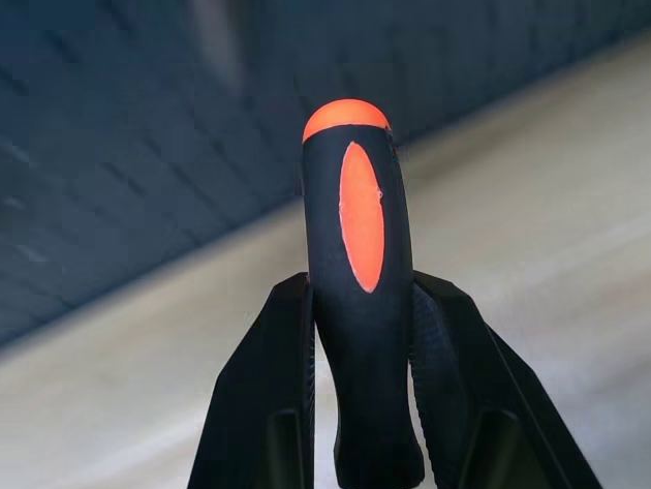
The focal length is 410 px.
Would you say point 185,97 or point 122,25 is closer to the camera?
point 122,25

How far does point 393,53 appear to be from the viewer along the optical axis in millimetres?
191

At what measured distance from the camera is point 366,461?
0.271 feet

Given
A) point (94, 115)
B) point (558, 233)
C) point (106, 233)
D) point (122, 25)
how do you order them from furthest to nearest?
point (106, 233)
point (558, 233)
point (94, 115)
point (122, 25)

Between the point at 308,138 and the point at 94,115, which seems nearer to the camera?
the point at 308,138

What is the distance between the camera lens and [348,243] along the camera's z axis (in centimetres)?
8.6

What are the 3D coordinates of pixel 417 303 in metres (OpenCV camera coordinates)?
(0.020, 0.012, 0.086)

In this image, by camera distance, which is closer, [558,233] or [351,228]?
[351,228]

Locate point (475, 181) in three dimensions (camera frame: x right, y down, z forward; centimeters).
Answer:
(8.7, -3.7, 23.5)

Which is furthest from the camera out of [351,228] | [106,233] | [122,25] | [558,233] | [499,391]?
[106,233]

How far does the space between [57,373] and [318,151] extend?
0.294 m

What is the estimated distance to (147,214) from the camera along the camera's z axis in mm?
235

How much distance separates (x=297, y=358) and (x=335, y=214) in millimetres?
33

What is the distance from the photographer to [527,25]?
197 mm

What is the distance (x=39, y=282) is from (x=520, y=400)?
291 millimetres

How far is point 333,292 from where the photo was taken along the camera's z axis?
86 millimetres

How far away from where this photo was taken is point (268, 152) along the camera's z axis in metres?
0.221

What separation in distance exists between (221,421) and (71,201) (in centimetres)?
20.0

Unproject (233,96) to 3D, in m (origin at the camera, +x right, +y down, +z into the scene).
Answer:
(-0.043, -0.069, 0.189)

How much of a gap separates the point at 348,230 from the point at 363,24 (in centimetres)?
13.0

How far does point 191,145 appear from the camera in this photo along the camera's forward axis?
0.205 meters

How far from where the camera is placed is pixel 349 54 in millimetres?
186

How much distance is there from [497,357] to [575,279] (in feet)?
0.507
